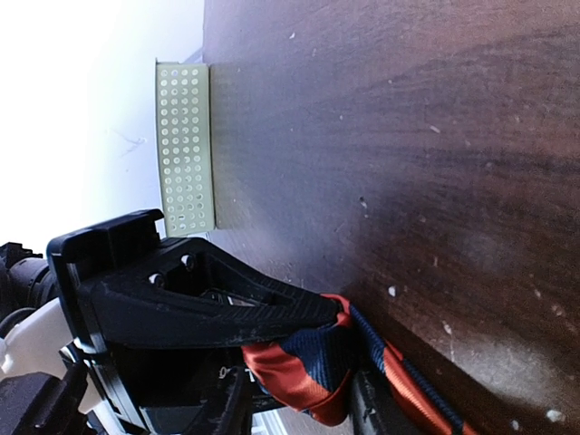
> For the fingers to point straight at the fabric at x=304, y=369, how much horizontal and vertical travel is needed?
right 0.001 m; up 0.013 m
